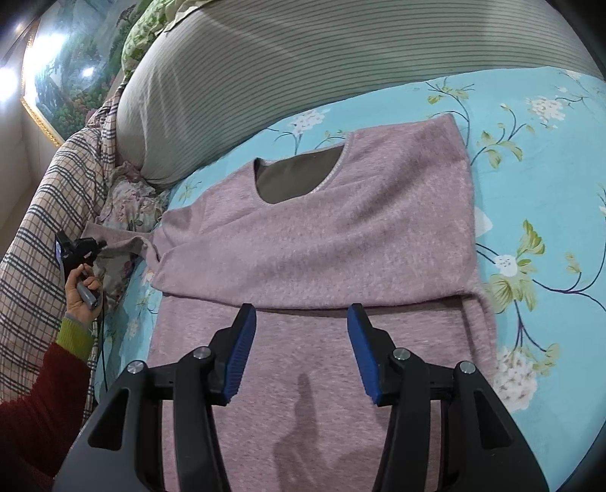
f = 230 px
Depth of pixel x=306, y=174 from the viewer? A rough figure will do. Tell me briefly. Estimated at 31 cm.
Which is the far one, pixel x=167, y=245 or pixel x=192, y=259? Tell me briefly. Pixel x=167, y=245.
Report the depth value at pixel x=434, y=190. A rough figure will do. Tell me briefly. About 19 cm.
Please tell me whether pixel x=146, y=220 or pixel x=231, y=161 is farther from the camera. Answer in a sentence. Pixel x=146, y=220 is the more distant one.
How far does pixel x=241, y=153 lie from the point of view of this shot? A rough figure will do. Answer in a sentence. That's 45 cm.
